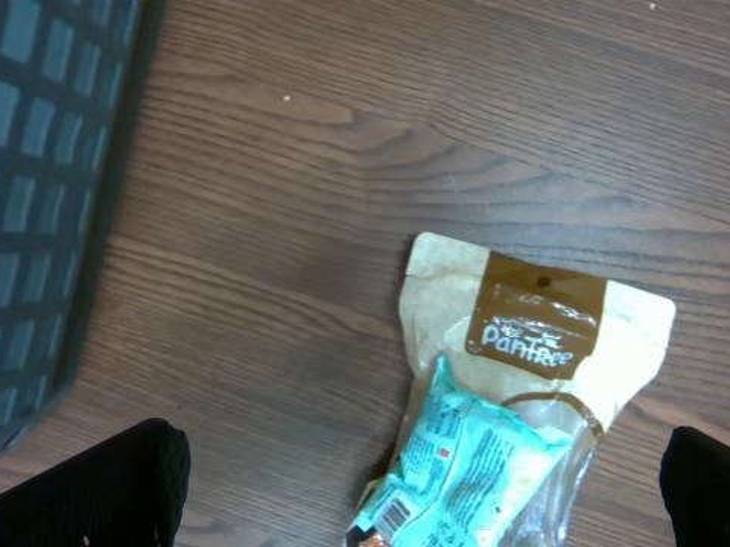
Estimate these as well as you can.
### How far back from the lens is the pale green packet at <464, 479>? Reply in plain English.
The pale green packet at <464, 479> is at a depth of 26.9 cm.

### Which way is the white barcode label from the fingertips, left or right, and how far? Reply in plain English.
The TCP must translate sideways to align with the white barcode label, by 1.5 cm to the left.

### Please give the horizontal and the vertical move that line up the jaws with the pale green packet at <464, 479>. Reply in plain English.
The sideways and vertical offset from the gripper's axis to the pale green packet at <464, 479> is 2.5 cm to the right and 14.6 cm down.

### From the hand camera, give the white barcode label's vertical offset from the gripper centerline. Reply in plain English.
The up/down offset of the white barcode label from the tool axis, in the gripper frame, is 17.7 cm down.

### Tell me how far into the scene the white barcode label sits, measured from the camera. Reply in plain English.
Relative to the camera, the white barcode label sits at a depth of 28.4 cm.

